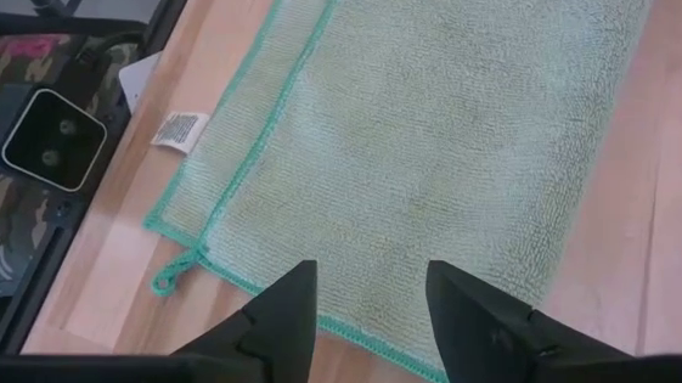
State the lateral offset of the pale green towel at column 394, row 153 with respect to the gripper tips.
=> Right: 1.8 cm.
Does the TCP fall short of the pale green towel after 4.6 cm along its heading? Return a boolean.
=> True
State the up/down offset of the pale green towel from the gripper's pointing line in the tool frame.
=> Up: 1.1 cm.
